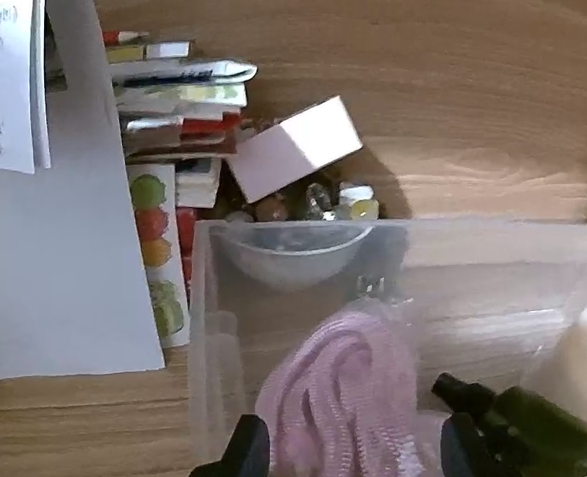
### What's the camera's distance to point <99, 39>?
[A] 25.4 centimeters
[B] 12.9 centimeters
[C] 49.8 centimeters
[D] 97.8 centimeters
B

### distance from camera to point <203, 23>?
[A] 111.5 centimeters
[B] 53.8 centimeters
[C] 231.3 centimeters
[D] 25.9 centimeters
D

### How far off is point <329, 278> from whoever took this picture?
[A] 14.7 centimeters
[B] 24.2 centimeters
[C] 39.7 centimeters
[D] 65.1 centimeters
B

### Tell me how far it is between point <203, 23> and point <112, 439>.
[A] 24.7 centimeters
[B] 6.9 centimeters
[C] 13.1 centimeters
A

### Order point <536, 198> and point <545, 324> by distance to the camera: which is closest?
[A] point <545, 324>
[B] point <536, 198>
A

### I want to know how far point <352, 329> is from the camera.
[A] 19.4 centimeters
[B] 6.6 centimeters
[C] 3.8 centimeters
[D] 11.3 centimeters
A

### What's the distance to point <112, 439> from the camera position?
[A] 19.3 centimeters
[B] 13.8 centimeters
[C] 9.8 centimeters
A

### For the log: distance between point <536, 198> and point <329, 278>?
[A] 93.5 centimeters
[B] 25.7 centimeters
[C] 39.6 centimeters
[D] 60.8 centimeters
B

